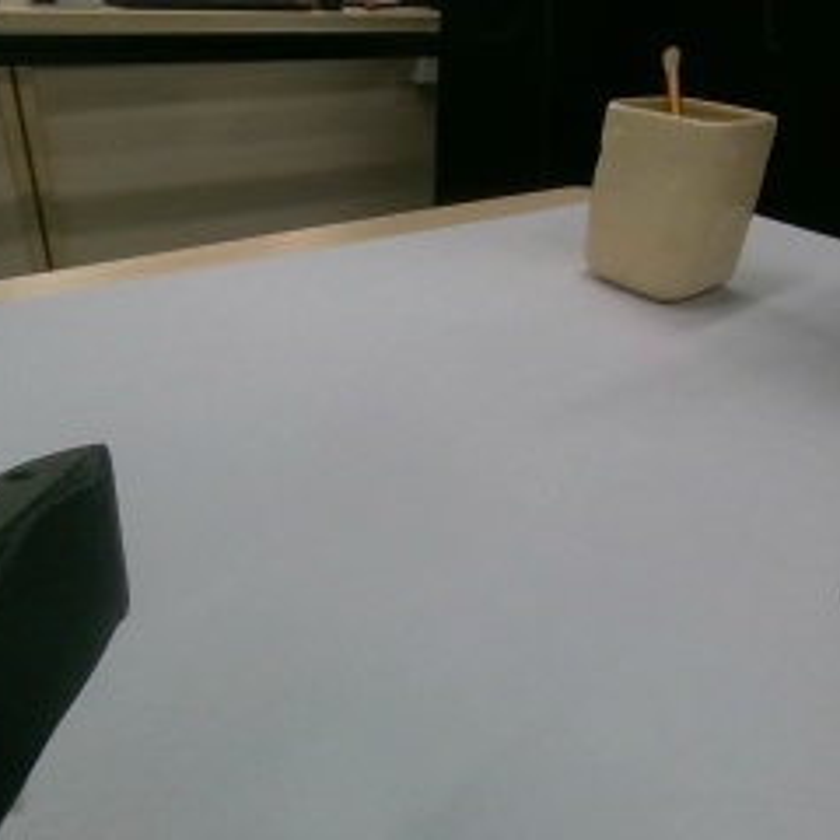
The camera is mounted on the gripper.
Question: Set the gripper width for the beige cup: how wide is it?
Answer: 9.6 centimeters

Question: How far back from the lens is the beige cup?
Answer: 43.7 centimeters

